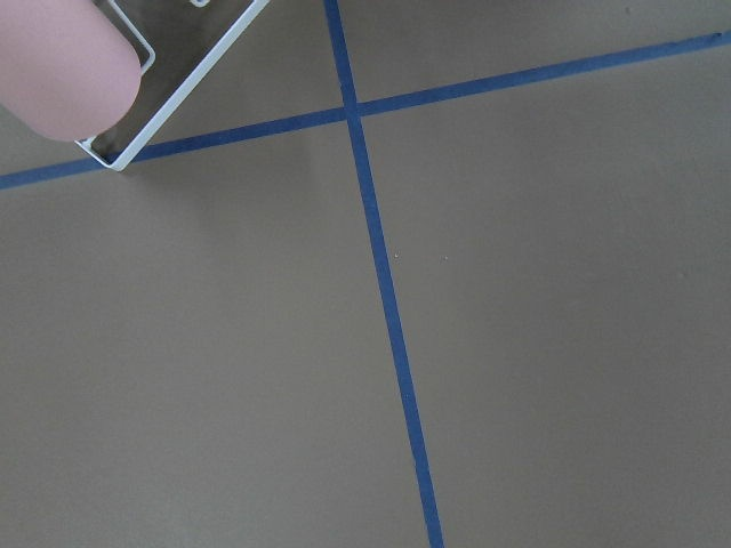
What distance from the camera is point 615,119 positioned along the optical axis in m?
0.378

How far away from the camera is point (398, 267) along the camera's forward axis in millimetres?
381

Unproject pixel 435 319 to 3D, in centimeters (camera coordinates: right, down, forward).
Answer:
(5.0, 3.0, 38.1)

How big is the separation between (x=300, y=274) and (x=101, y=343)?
15.3cm

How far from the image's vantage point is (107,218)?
0.384 meters

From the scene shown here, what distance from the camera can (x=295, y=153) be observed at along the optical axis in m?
0.382

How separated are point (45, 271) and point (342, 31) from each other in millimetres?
276

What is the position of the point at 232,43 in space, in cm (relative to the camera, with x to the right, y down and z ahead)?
(-9.6, -16.8, 38.3)

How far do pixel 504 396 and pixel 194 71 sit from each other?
1.044 feet

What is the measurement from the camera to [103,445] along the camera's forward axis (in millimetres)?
384

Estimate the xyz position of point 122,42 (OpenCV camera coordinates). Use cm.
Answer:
(-14.4, -13.9, 31.3)

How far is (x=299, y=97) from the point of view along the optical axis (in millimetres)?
382

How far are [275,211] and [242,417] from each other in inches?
5.90

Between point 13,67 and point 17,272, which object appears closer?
point 13,67

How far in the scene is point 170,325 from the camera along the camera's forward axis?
383 mm

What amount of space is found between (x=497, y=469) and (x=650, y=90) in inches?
11.49

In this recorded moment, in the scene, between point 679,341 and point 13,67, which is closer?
point 13,67

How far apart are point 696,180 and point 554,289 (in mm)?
127

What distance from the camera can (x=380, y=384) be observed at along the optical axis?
0.381m

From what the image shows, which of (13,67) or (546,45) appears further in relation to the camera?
(546,45)

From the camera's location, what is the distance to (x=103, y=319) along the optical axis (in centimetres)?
38.4
